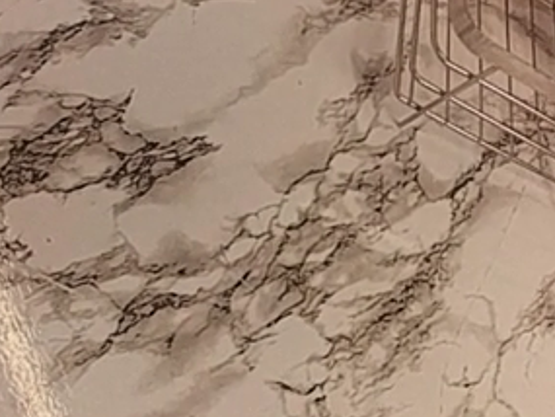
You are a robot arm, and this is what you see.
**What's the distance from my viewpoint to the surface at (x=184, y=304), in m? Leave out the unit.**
0.324

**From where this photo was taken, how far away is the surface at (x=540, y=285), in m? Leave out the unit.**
0.435

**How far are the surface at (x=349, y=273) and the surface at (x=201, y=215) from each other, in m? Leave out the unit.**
0.091

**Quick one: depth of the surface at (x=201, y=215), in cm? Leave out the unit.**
34.7

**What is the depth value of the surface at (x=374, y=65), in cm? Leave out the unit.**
44.7

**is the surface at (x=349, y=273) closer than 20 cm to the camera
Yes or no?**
no

